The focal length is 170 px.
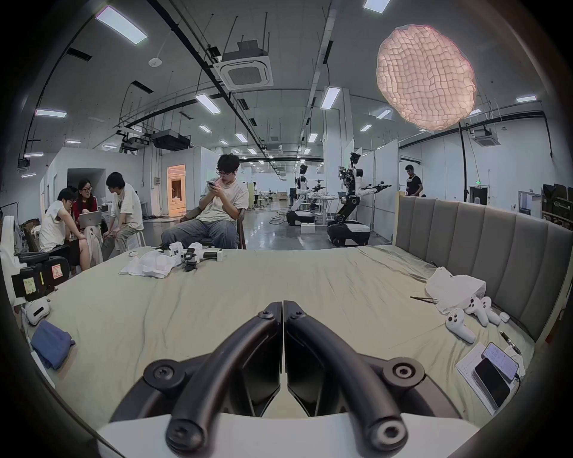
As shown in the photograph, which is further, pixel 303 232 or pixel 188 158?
pixel 188 158

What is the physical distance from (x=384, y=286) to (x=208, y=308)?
2.114ft

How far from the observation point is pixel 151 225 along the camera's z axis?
15.710 ft

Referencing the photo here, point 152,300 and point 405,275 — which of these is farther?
point 405,275

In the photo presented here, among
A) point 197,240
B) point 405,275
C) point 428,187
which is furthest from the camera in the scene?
point 428,187

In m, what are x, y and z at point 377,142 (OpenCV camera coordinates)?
(4.078, -3.901, 6.226)

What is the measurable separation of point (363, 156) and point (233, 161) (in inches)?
130.81

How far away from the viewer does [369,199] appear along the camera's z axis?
3411 millimetres

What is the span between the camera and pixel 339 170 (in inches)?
206.69

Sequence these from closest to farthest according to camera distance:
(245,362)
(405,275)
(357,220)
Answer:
(245,362), (405,275), (357,220)

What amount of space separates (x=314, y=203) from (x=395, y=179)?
2.426 meters

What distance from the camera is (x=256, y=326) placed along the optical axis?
74 millimetres

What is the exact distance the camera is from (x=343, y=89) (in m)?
4.723

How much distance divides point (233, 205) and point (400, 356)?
1594 mm

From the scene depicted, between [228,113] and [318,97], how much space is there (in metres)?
3.554

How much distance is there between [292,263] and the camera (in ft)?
2.772

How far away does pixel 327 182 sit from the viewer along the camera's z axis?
18.442 ft

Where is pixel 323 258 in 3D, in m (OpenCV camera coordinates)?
(0.198, 0.160, 0.898)

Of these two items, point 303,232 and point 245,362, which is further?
point 303,232

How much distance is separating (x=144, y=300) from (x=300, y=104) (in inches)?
287.28

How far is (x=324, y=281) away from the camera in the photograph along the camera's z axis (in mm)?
648

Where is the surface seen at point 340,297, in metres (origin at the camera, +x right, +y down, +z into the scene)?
(0.188, 0.235, 0.538)

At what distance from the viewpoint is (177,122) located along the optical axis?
204.04 inches
